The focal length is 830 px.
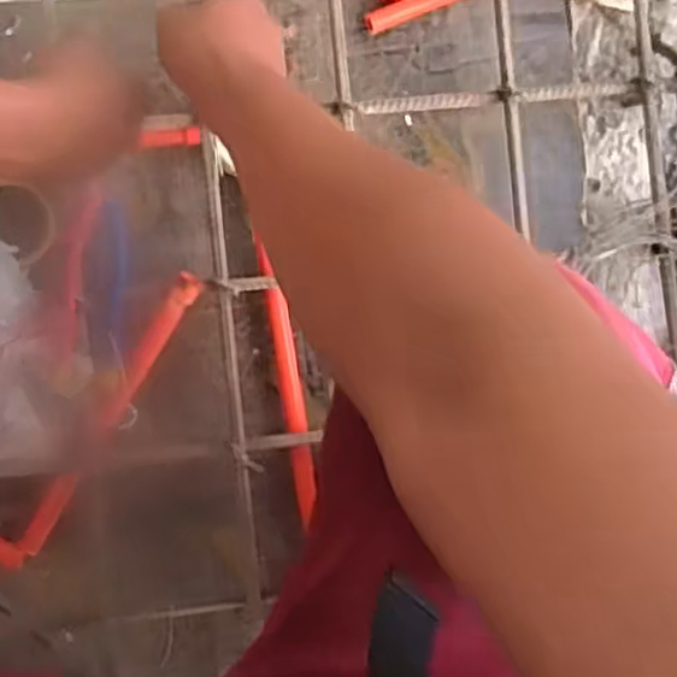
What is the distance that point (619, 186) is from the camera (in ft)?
3.03

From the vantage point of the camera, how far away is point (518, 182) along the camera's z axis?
821 mm

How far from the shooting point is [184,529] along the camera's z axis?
0.85 meters

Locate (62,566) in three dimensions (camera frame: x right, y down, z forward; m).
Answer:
(-0.272, 0.223, 0.823)

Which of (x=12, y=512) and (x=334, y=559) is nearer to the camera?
(x=334, y=559)

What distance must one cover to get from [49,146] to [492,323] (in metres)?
0.30

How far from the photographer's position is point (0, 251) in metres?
0.69

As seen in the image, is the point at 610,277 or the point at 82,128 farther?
the point at 610,277

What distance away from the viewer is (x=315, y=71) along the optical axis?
2.799 ft

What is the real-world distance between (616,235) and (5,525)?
2.228 ft

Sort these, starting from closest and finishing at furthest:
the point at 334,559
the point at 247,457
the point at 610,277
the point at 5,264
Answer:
the point at 334,559, the point at 5,264, the point at 247,457, the point at 610,277

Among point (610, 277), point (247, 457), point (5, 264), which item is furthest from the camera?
point (610, 277)

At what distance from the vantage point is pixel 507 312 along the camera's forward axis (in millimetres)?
316

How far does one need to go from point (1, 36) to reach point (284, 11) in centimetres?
28.8

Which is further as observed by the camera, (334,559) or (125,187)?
(125,187)

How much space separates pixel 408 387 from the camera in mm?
336

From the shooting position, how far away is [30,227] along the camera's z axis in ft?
2.62

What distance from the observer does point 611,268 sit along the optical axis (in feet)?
2.92

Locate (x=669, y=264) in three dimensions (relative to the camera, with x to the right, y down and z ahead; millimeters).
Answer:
(321, -76, 864)

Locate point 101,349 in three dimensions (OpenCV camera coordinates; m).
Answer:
(-0.220, 0.011, 0.761)

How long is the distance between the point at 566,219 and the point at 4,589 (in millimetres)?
674

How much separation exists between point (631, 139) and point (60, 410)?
0.66 metres

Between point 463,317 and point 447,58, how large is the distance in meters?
0.62
